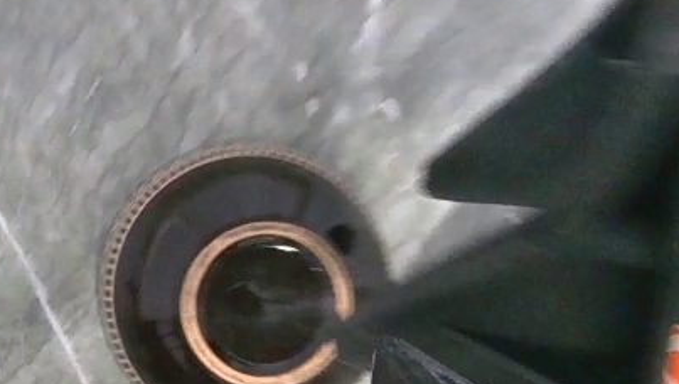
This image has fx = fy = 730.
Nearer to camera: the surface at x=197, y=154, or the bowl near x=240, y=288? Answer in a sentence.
The closer one is the bowl near x=240, y=288.
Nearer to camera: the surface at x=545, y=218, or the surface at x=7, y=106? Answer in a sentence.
The closer one is the surface at x=545, y=218.
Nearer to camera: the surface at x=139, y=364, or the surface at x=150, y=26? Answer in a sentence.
The closer one is the surface at x=139, y=364.
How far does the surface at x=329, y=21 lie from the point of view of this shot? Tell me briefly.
29.5 centimetres or so.
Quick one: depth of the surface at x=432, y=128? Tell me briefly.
30.5 centimetres.
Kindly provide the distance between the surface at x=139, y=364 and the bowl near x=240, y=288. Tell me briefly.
approx 4.7 centimetres
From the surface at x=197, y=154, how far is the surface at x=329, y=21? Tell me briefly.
Somewhere around 7.7 centimetres.
